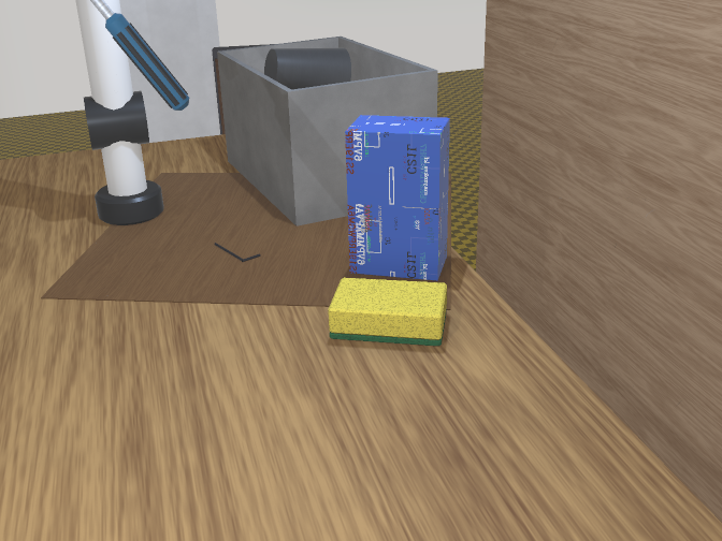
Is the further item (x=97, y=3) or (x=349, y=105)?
(x=349, y=105)

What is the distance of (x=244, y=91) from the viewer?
1.109 meters

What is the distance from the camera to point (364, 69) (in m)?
1.196

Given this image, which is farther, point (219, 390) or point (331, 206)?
point (331, 206)

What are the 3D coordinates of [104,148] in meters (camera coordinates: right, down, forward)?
(-0.324, -0.155, 1.016)

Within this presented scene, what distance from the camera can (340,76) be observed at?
44.36 inches

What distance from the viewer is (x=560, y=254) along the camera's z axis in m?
1.335

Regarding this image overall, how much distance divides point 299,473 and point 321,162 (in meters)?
0.494

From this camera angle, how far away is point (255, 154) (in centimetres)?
112.3

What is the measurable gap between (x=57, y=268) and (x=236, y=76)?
0.378 m

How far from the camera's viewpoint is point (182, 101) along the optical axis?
51.6 centimetres

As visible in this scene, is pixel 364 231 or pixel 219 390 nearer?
pixel 219 390

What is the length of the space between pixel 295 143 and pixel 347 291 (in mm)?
266

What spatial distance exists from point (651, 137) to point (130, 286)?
0.673 metres

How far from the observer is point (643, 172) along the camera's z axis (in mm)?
1087

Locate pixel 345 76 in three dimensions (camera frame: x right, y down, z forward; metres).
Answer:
(-0.022, -0.269, 1.129)

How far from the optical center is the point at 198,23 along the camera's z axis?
239.5 centimetres
